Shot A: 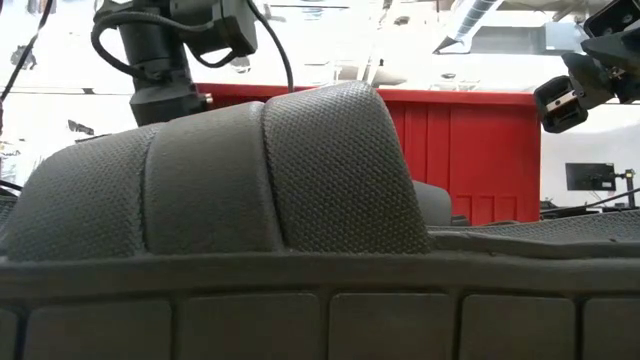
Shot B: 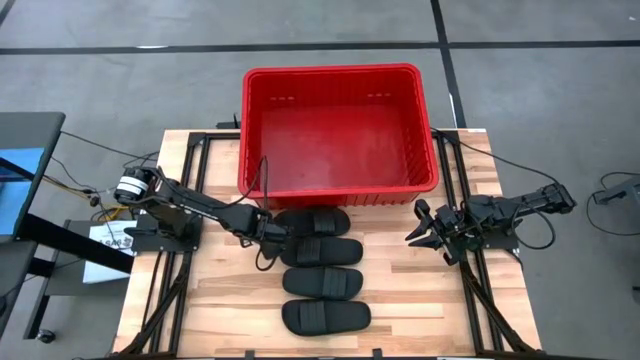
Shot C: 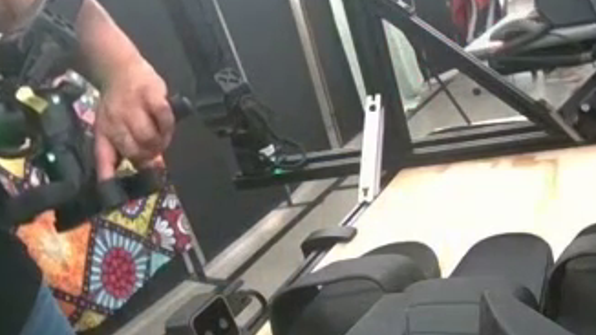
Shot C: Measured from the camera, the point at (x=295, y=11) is 11.9 feet away.
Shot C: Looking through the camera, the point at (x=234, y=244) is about 10.2 feet away.
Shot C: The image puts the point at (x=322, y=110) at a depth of 12.3 feet.
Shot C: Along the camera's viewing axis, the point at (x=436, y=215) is 2.1 feet out.
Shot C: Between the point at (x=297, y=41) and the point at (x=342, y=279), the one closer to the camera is the point at (x=342, y=279).
